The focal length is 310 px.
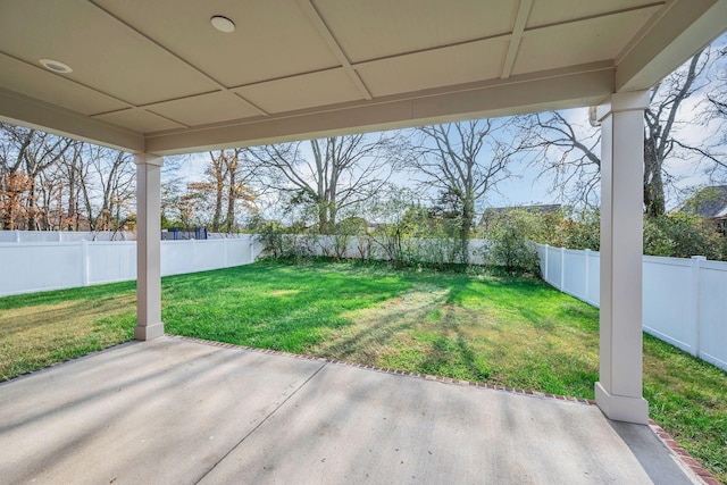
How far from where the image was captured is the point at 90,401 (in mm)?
2543

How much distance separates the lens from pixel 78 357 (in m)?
3.46

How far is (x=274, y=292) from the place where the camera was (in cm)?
705

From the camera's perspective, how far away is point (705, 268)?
11.0ft

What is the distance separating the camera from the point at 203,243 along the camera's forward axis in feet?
34.1

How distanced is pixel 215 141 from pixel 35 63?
4.78ft

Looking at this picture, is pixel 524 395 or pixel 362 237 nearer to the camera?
pixel 524 395

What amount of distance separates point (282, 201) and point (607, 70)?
12334mm

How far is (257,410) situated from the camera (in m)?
2.45

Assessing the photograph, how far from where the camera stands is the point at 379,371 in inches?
125

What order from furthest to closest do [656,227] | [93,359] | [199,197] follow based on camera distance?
[199,197]
[656,227]
[93,359]

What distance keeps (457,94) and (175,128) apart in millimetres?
3213

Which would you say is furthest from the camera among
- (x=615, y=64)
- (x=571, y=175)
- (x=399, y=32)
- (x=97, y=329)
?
(x=571, y=175)

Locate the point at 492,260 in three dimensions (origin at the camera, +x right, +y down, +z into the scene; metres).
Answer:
(4.00, 0.56, 9.62)

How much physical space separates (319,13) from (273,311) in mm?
4700

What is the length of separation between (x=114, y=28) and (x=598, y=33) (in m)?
2.95

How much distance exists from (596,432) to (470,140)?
12.9 metres

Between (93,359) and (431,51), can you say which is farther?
(93,359)

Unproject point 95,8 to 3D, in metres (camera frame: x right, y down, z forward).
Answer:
(-1.44, -1.26, 1.67)

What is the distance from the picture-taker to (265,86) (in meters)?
2.61

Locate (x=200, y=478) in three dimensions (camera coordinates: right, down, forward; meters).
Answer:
(-0.92, 1.34, 1.75)

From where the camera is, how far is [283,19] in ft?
5.79

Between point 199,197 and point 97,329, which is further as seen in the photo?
point 199,197
